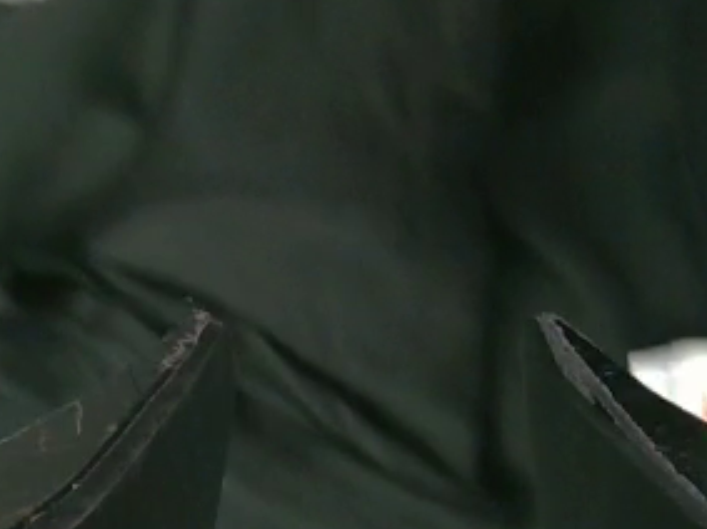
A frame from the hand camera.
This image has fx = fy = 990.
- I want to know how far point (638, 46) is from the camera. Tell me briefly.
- The distance from the camera to point (638, 46) is 17.1 centimetres.
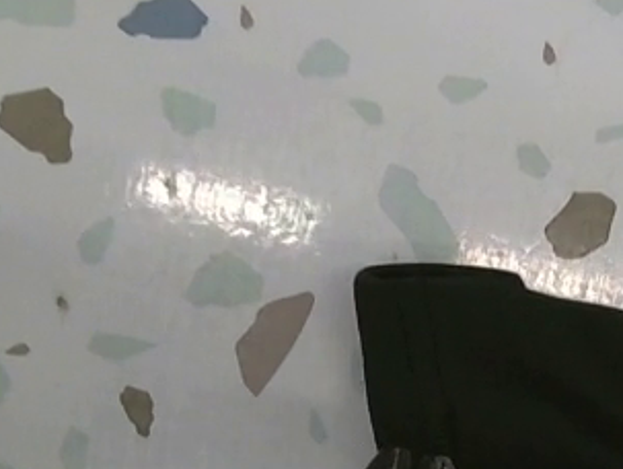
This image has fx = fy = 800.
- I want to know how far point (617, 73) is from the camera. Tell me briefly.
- The distance from the camera to point (617, 73) is 19.1 centimetres.
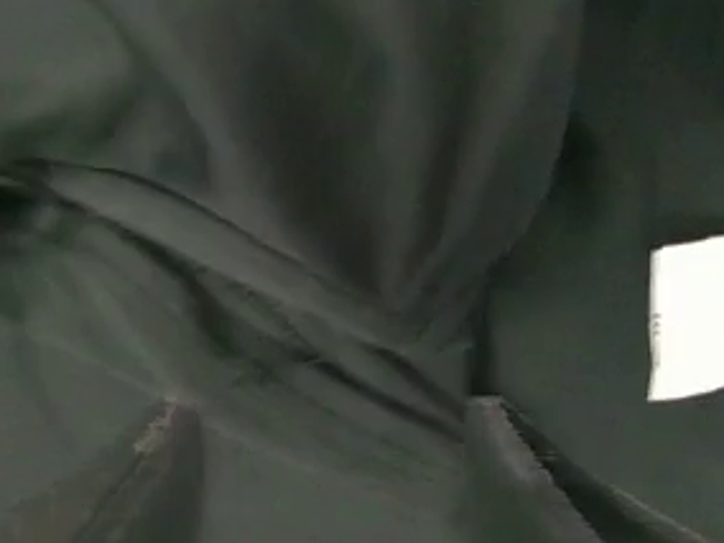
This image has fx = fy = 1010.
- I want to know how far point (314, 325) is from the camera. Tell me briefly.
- The distance from the camera to point (314, 325) is 21.9 centimetres.
